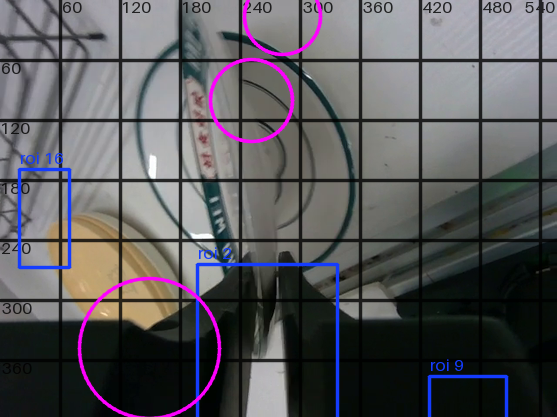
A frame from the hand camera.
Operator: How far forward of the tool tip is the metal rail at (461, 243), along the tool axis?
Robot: 4.7 cm
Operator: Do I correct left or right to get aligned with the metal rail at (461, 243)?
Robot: right
